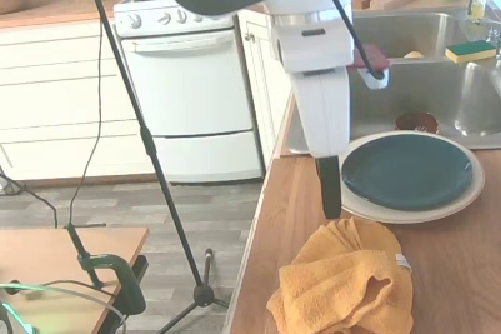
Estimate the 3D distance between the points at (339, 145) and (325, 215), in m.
0.118
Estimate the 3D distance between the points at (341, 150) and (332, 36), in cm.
10.5
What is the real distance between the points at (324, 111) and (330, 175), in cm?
9.3
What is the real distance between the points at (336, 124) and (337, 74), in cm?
4.5
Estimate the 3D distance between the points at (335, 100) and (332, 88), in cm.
1.1
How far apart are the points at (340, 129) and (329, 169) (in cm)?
7.2
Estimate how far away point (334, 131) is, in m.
0.444
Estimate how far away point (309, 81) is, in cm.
44.0
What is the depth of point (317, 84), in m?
0.438
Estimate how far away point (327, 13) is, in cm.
46.8
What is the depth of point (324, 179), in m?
0.511
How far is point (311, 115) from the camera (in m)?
0.439
